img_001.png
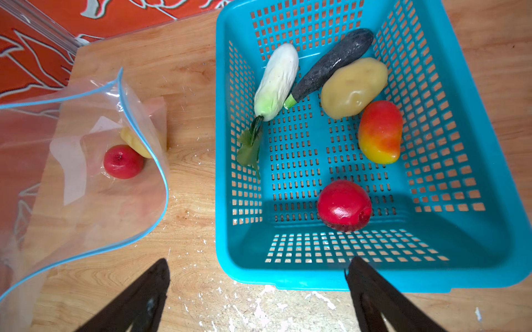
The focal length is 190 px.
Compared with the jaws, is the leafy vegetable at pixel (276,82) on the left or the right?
Should be right.
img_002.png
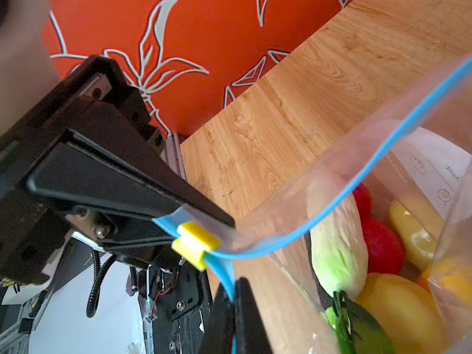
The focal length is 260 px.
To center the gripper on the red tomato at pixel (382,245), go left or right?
For the red tomato at pixel (382,245), it's right.
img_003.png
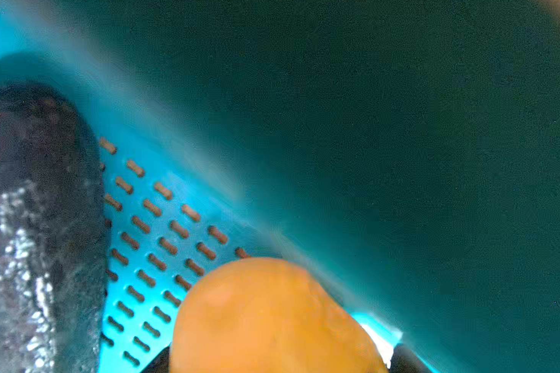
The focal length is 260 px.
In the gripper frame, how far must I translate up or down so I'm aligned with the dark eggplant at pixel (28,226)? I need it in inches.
Target offset 1.8 in up.
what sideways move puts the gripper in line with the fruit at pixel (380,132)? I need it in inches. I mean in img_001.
I'd say 6.2 in to the right.
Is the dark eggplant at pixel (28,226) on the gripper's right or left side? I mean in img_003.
Left!
